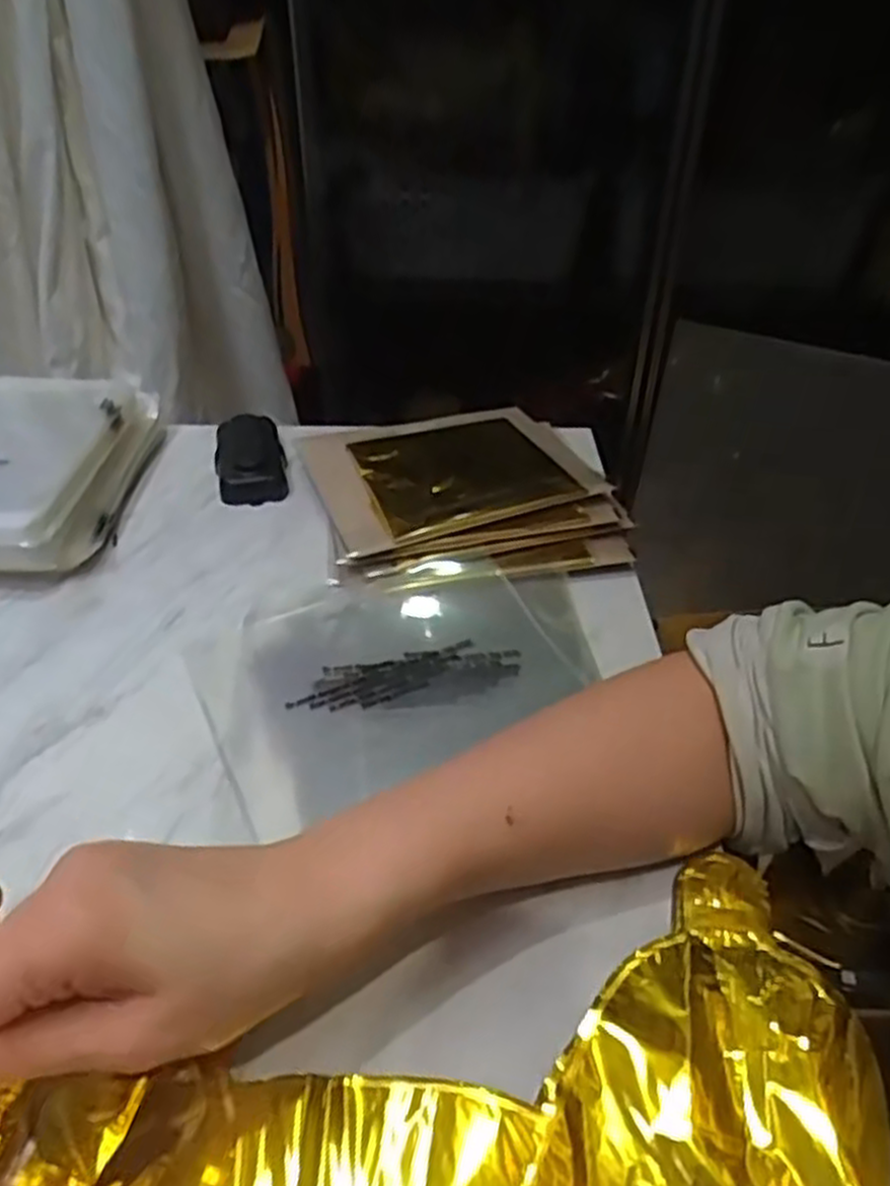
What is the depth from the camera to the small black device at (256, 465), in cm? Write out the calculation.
Edge pixels: (251, 414), (251, 506)
Actual span parallel to the image plane ≈ 7.3 cm
Span in pixels = 506 − 414 = 92 px
Focal length ≈ 800 px
Distance = focal length × actual span / span in pixels = 800 × 7.3 / 92 = 63.5 cm
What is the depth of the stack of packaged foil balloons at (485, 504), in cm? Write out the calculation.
Edge pixels: (319, 502), (611, 485)
Actual span parallel to the image plane ≈ 21.6 cm
Span in pixels = √((611 − 319)² + (502 − 485)²) = 292 px
Distance = focal length × actual span / span in pixels = 800 × 21.6 / 292 = 59.2 cm
